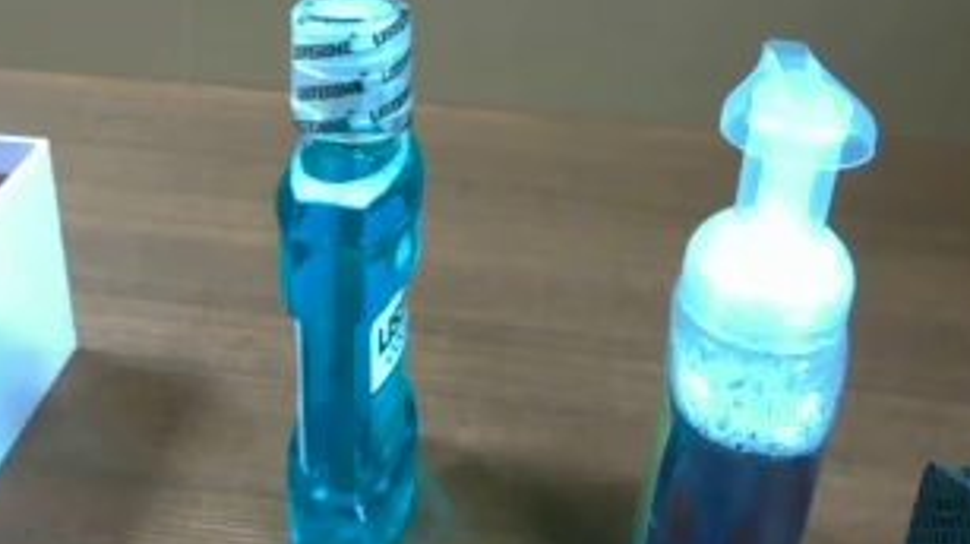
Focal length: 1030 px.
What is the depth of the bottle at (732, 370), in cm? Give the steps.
True size: about 4.1 cm
Opposite edges: (669, 360), (841, 388)
Size in pixels = sqrt((841 - 669)^2 + (388 - 360)^2) = 174 px
Depth = focal length * true size / size in pixels = 1030 * 4.1 / 174 = 24.3 cm
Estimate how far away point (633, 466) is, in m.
0.363
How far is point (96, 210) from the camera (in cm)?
50.3
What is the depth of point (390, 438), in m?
0.298
